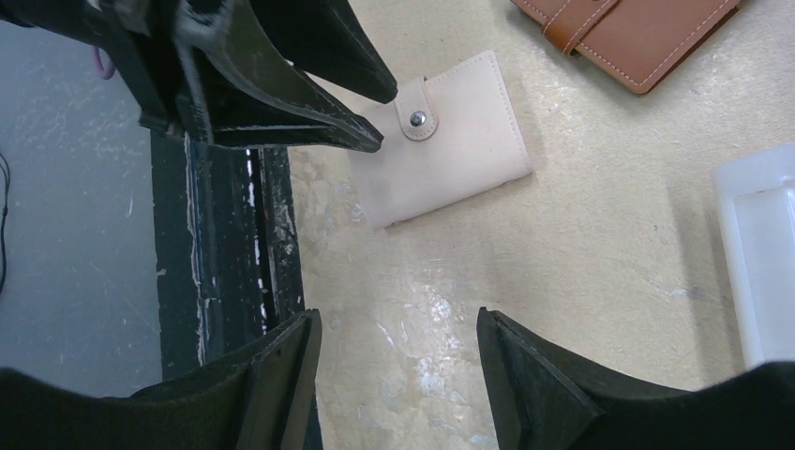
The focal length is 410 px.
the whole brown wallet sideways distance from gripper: 0.116 m right
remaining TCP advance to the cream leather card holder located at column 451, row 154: 0.113 m
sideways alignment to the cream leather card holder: 0.029 m right
